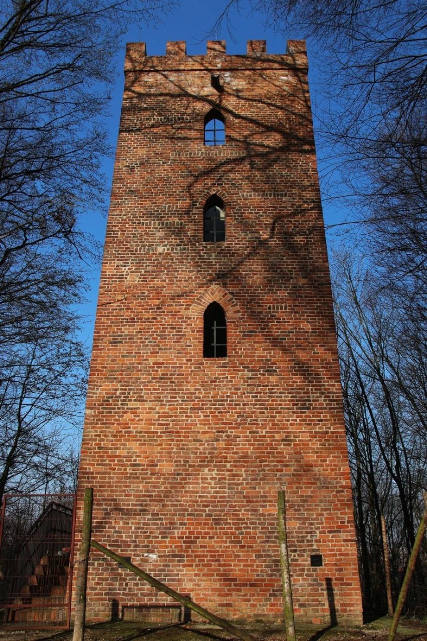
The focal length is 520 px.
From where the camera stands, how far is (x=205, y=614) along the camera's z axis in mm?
6352

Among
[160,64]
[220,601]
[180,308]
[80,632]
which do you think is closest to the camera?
[80,632]

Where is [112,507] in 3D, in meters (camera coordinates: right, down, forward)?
(-1.62, 3.01, 8.38)

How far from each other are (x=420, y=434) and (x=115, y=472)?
34.2 ft

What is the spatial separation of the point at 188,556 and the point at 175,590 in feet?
1.61

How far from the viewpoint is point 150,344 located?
9.46 metres

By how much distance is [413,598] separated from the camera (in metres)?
13.8

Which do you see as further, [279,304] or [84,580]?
[279,304]

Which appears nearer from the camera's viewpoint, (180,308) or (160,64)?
(180,308)

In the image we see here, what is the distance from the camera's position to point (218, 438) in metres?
8.74

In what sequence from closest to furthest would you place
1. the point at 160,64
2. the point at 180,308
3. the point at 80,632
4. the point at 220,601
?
the point at 80,632, the point at 220,601, the point at 180,308, the point at 160,64

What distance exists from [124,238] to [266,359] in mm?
3763

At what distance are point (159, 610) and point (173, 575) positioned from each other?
52cm

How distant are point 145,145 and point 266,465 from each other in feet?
23.6

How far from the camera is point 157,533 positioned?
822 cm

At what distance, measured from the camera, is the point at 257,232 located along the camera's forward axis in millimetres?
10352

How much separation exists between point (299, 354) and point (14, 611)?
6152 mm

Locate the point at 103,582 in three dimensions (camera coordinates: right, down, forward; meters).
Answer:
(-1.66, 3.97, 7.92)

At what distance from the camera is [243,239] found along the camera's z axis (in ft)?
33.8

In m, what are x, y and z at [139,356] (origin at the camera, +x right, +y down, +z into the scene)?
(-1.33, 0.64, 9.38)

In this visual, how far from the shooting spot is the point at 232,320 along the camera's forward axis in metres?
9.62

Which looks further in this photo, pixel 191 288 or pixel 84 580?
pixel 191 288

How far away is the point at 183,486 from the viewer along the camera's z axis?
8.48 m
